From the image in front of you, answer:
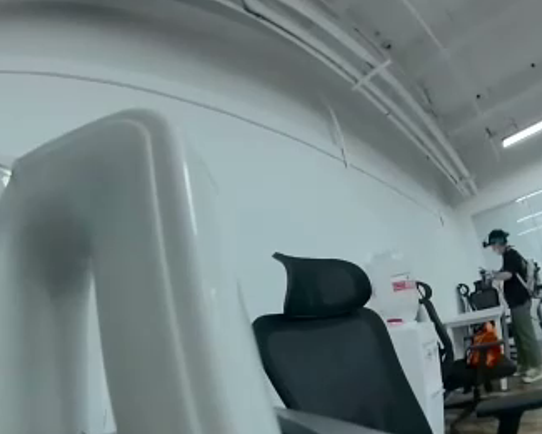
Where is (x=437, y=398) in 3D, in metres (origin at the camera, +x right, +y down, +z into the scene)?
(1.031, 0.972, 1.102)

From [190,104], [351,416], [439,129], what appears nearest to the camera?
[351,416]

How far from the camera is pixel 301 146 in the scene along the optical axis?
1.641m

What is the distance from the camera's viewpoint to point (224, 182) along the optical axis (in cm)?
114.1

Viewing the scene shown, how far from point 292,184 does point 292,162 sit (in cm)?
16.0

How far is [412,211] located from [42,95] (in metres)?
2.895

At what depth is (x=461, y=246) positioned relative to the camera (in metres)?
3.471

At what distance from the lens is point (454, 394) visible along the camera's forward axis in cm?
158.5

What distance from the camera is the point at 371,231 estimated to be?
176.1 centimetres

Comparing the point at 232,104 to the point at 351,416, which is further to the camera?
the point at 232,104

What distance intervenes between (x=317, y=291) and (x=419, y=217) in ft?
7.935

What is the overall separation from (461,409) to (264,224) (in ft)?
7.248

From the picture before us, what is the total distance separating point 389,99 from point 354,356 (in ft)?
7.166

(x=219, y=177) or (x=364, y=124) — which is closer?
(x=219, y=177)

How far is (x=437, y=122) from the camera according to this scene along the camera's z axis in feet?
10.768

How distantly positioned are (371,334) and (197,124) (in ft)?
3.756

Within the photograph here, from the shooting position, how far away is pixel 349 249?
4.959 ft

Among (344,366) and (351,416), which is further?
(344,366)

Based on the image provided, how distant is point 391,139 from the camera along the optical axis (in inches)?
113.98

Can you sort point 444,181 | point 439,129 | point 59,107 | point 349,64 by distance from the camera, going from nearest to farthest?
1. point 59,107
2. point 349,64
3. point 439,129
4. point 444,181

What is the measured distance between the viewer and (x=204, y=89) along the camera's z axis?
4.422ft

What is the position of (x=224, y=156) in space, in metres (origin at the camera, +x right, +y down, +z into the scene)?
(-0.215, -0.293, 1.211)

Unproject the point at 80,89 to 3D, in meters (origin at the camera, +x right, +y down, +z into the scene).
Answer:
(-0.785, -0.610, 0.919)
